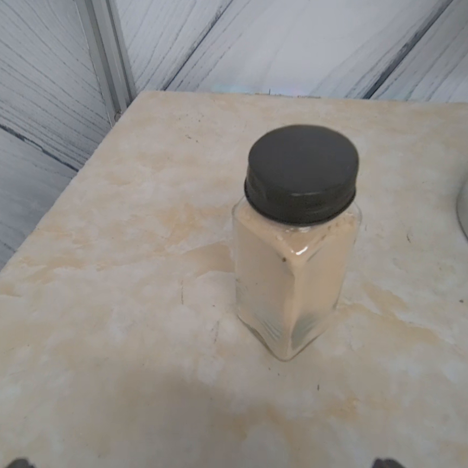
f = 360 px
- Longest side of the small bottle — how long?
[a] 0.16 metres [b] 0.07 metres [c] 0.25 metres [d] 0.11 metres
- d
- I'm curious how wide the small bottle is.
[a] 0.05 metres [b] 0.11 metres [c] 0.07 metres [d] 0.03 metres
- a
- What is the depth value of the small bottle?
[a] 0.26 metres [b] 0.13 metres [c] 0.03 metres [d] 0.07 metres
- b
